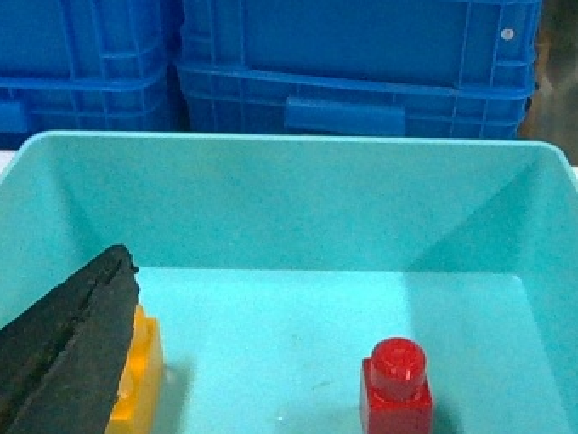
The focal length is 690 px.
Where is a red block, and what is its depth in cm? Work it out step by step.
Position in the image: (396, 397)
Opposite edges: (362, 397), (432, 397)
Size in pixels = 432 - 362 = 70 px
Real size ≈ 3.2 cm
Distance = focal length × real size / size in pixels = 690 × 3.2 / 70 = 31.5 cm
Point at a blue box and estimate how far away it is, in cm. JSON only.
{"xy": [293, 189], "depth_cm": 41.5}
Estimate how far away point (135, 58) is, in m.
0.55
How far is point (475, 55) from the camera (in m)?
0.56
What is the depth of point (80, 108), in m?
0.57
